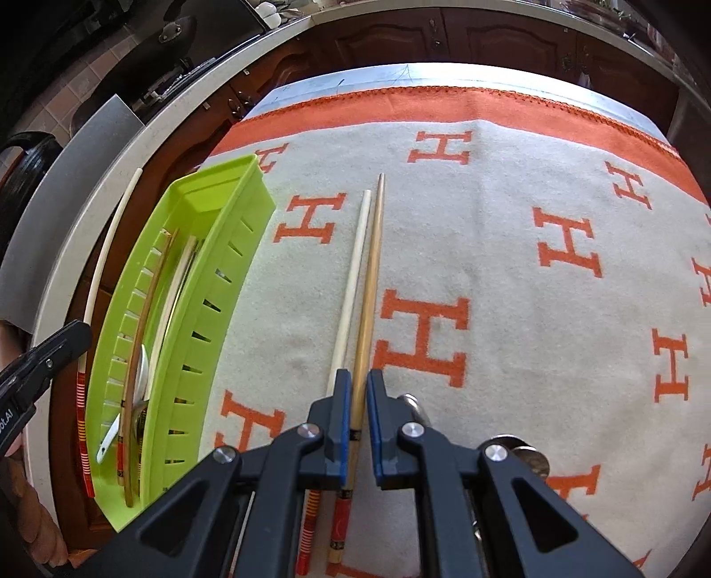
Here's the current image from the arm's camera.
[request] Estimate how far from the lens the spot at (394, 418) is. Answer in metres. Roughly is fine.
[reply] 0.09 m
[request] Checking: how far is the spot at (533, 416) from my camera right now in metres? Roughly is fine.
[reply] 0.10 m
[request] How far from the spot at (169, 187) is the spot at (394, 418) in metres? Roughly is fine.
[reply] 0.26 m
